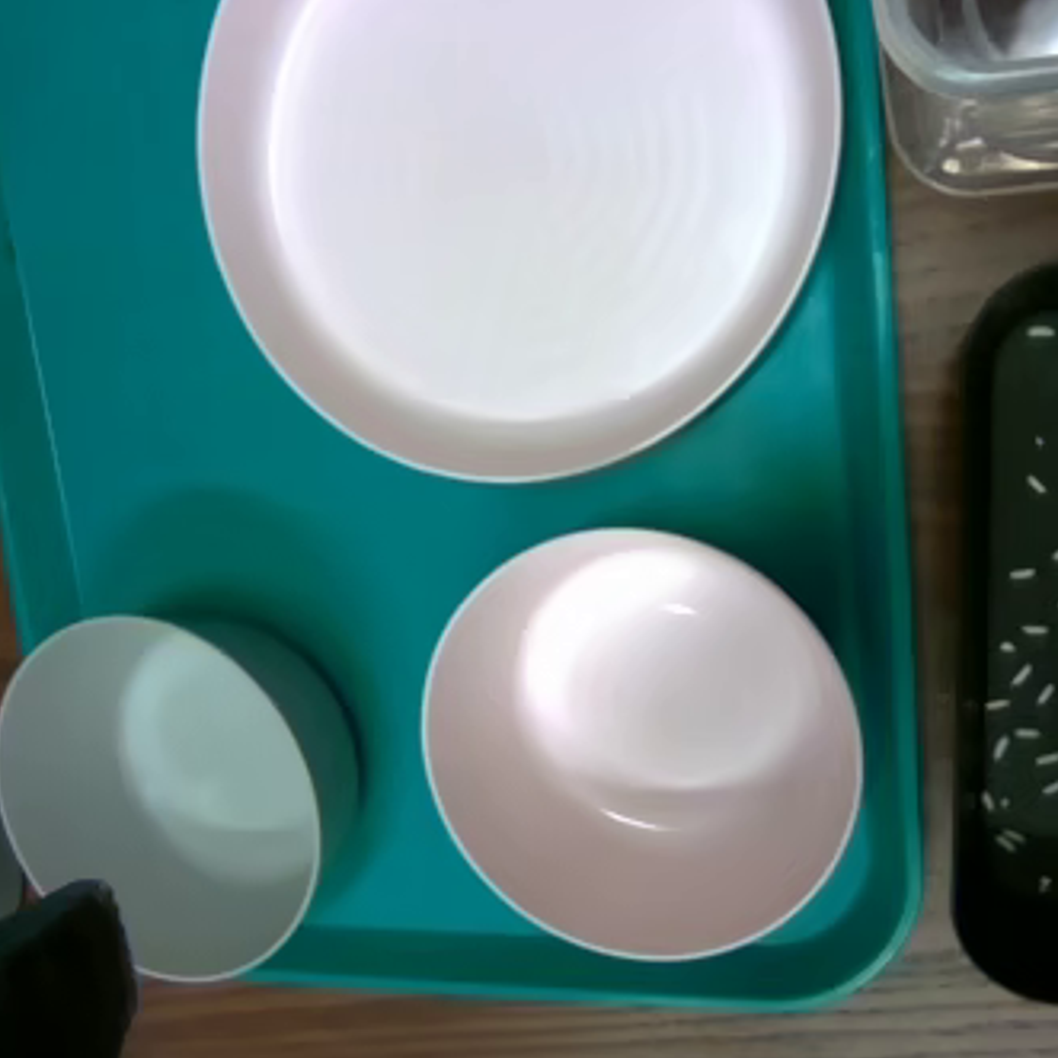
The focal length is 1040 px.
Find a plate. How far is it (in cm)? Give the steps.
Location: (519, 167)
Endpoints: (212, 236), (819, 236)
Span in pixels = 819 - 212 = 607 px
Actual span ≈ 17.8 cm
Distance from the camera = focal length · actual span / span in pixels = 1040 · 17.8 / 607 = 30.5 cm
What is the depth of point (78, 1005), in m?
0.09
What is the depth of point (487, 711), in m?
0.31
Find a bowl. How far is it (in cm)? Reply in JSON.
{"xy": [640, 711], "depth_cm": 30.9}
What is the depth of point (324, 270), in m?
0.32
